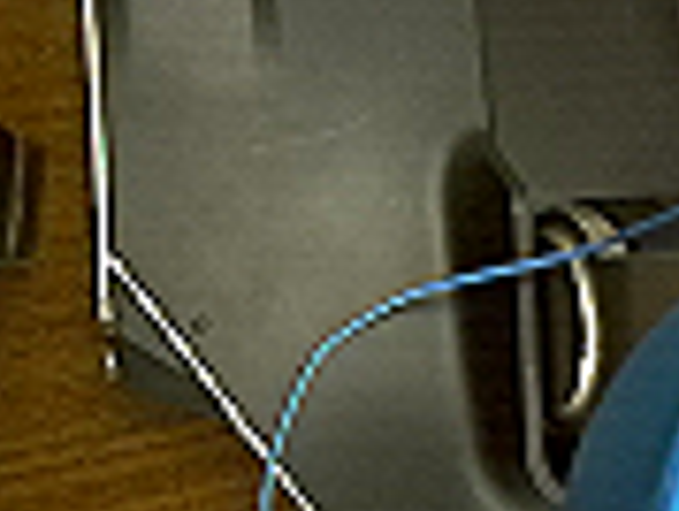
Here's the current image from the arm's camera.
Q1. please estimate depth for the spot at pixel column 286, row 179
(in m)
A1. 0.406 m or so.

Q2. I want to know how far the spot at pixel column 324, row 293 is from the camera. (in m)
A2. 0.393 m from the camera.

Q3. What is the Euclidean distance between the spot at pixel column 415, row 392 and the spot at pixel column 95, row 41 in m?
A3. Roughly 0.261 m.

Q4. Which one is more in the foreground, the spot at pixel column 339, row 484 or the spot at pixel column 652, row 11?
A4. That would be the spot at pixel column 339, row 484.

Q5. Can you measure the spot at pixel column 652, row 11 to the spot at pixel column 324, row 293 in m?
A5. Roughly 0.333 m.

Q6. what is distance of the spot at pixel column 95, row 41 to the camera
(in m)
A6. It's about 0.406 m away.

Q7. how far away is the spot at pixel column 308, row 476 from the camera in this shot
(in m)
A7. Roughly 0.375 m from the viewpoint.

